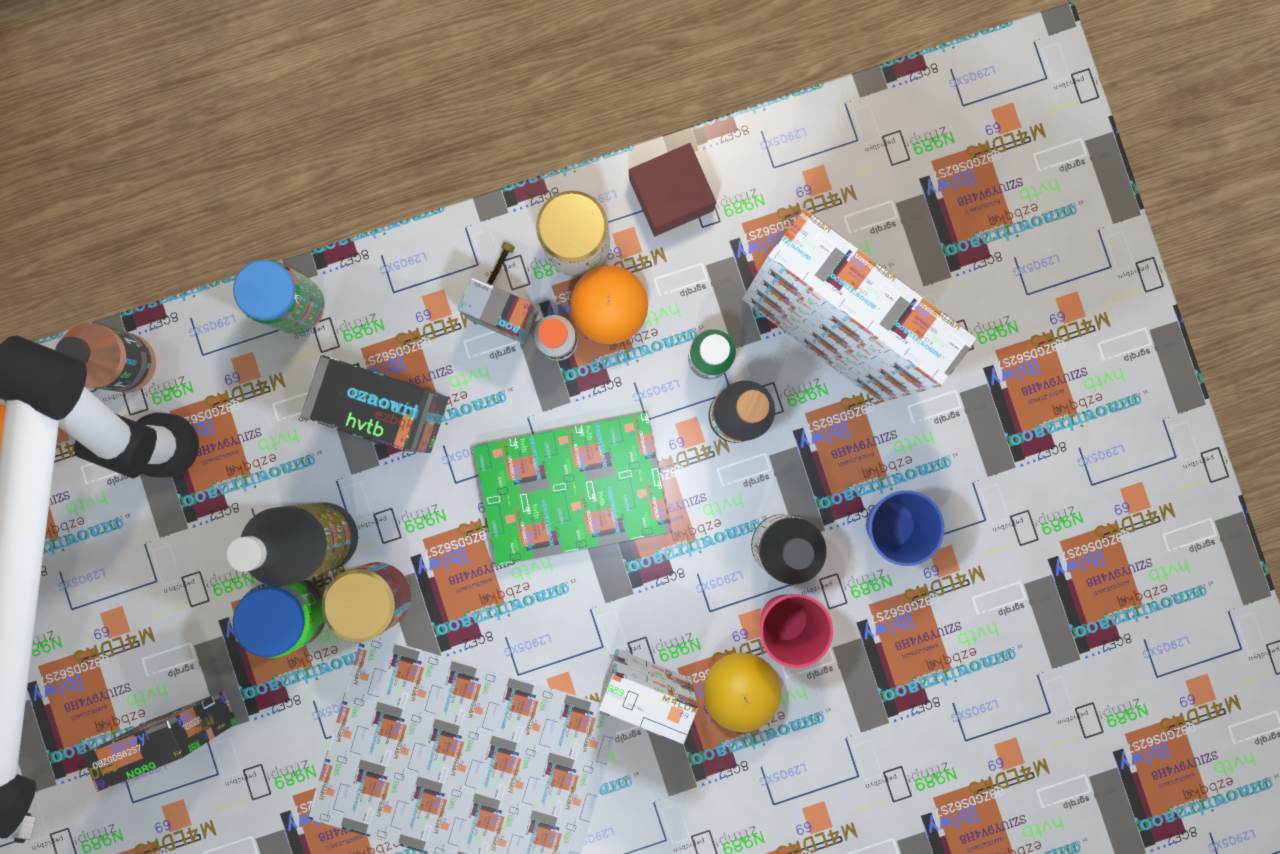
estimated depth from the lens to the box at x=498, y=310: 1.40 metres
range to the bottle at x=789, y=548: 1.34 metres
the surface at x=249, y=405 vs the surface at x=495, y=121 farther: The surface at x=495, y=121
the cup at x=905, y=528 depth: 1.49 metres
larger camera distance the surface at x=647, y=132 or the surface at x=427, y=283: The surface at x=647, y=132
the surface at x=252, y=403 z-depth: 1.50 metres
